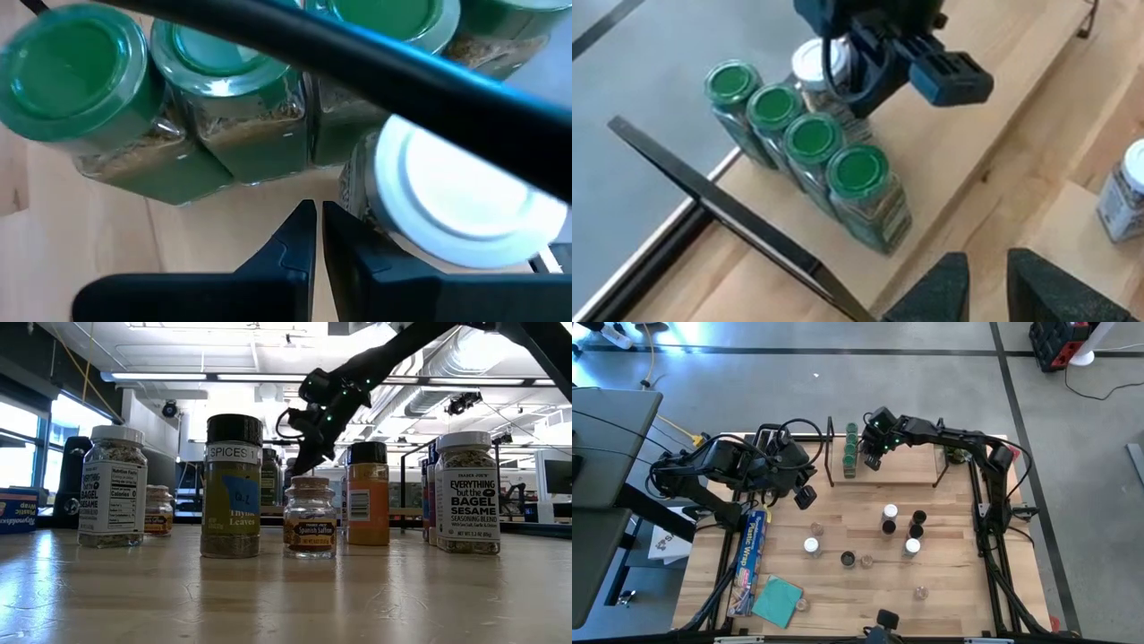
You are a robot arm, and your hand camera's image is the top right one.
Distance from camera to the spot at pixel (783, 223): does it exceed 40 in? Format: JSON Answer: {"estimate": false}
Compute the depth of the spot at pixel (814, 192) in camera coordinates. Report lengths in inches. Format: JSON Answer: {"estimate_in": 16.8}
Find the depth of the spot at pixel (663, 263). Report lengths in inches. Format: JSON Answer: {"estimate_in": 21.0}
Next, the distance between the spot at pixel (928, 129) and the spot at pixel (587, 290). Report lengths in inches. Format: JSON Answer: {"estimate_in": 49.4}
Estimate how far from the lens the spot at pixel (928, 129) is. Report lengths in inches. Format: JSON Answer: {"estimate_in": 19.9}
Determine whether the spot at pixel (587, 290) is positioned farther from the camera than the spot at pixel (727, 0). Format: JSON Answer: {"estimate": false}
